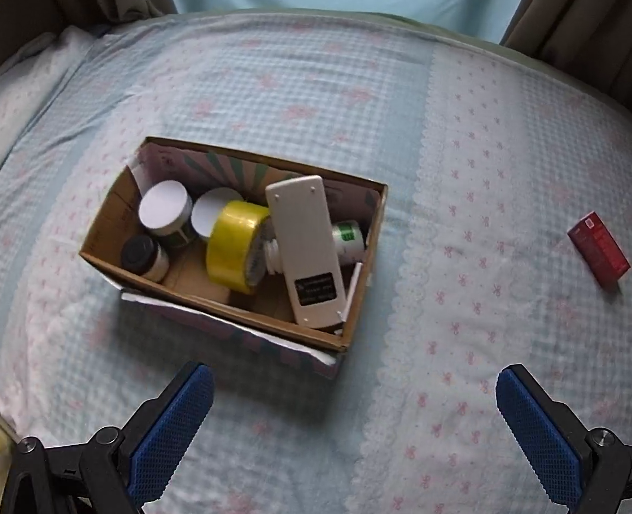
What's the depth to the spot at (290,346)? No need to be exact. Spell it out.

Twenty-eight centimetres.

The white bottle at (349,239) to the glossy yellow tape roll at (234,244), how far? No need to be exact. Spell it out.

Twelve centimetres.

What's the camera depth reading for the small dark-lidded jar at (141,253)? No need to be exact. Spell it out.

Thirty-seven centimetres.

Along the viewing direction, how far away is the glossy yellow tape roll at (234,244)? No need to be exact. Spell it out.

Thirty-two centimetres.

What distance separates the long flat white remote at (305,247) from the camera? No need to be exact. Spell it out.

Thirty-four centimetres.

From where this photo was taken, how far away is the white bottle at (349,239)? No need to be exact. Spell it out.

Thirty-six centimetres.

